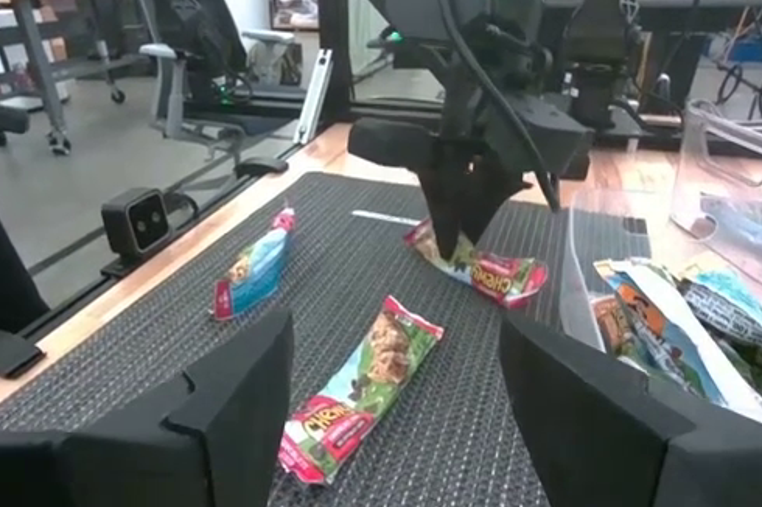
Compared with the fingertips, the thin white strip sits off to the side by 7 millimeters left.
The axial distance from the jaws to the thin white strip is 386 millimeters.
